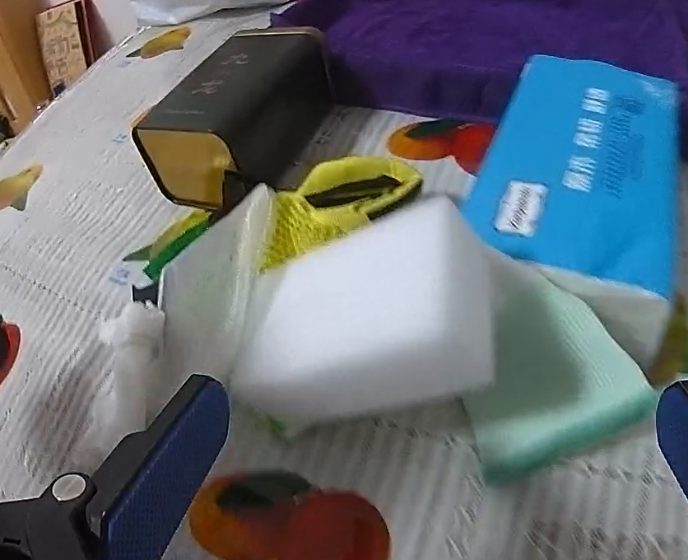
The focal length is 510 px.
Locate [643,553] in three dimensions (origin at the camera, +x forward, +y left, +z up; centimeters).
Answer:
(14.1, -10.2, -10.4)

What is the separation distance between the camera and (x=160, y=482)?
0.279 feet

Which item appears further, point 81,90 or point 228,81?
point 81,90

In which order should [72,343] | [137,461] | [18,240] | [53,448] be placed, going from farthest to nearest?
[18,240], [72,343], [53,448], [137,461]

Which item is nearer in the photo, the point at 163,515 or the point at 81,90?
the point at 163,515

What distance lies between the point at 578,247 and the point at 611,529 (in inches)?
4.21

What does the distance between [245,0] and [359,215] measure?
43.7 centimetres

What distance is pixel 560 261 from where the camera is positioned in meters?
0.164

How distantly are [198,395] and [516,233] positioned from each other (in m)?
0.125

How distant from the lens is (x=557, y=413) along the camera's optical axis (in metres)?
0.162

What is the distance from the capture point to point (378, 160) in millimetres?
249

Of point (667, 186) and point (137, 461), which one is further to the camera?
point (667, 186)

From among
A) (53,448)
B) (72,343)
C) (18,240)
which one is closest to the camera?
(53,448)

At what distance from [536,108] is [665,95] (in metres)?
0.073

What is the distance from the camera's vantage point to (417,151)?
304 millimetres

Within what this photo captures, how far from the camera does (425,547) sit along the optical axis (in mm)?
167

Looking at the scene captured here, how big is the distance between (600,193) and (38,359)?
12.13 inches

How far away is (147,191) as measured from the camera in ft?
1.111

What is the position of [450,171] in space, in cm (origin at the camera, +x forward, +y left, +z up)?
(28.7, -6.2, 6.3)

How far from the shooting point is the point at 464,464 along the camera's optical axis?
0.601 feet

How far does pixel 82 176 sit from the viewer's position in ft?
1.224

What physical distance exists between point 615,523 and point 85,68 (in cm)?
102.0

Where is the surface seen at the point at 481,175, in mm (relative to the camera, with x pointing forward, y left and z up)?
(201, -57, 43)
